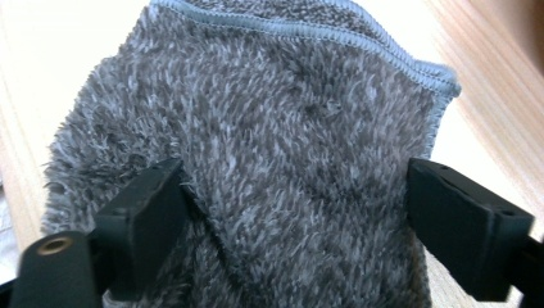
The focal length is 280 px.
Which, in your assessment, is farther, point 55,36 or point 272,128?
point 55,36

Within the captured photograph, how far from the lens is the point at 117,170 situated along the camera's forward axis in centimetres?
8.5

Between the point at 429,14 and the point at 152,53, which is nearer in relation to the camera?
the point at 152,53

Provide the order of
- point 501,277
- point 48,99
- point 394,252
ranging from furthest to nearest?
point 48,99 → point 394,252 → point 501,277

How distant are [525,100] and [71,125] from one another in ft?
0.588

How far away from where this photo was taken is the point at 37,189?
0.113 m

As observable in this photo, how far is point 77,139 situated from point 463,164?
0.144 m

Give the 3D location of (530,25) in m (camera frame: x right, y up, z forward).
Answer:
(0.122, 0.061, 0.131)

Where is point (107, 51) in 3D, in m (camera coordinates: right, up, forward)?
(-0.076, 0.047, 0.128)

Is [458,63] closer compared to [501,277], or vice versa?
[501,277]

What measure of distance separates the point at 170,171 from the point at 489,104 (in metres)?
0.134

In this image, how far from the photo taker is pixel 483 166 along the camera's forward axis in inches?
4.54

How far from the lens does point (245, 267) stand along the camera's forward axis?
7.9 centimetres

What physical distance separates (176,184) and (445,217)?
2.91 inches

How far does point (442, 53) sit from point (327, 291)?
11.7 cm

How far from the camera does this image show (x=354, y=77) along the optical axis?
9.7 centimetres

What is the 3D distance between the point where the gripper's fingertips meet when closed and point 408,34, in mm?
86

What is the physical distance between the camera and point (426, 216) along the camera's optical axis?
8.0cm

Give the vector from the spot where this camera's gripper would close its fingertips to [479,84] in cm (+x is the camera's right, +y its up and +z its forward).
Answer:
(8.4, 3.8, 1.2)

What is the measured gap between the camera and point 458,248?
6.9cm

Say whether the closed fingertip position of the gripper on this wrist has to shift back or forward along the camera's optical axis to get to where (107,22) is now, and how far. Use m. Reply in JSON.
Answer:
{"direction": "forward", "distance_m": 0.020}

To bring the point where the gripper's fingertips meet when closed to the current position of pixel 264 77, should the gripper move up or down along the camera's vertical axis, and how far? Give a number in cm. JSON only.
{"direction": "up", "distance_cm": 3.4}

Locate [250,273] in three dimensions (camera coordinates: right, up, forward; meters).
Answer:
(-0.006, -0.034, 0.079)

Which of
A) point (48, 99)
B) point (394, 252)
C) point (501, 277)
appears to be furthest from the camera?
point (48, 99)

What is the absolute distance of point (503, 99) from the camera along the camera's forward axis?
122 millimetres

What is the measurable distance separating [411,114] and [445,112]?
33 mm

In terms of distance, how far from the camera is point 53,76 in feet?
0.410
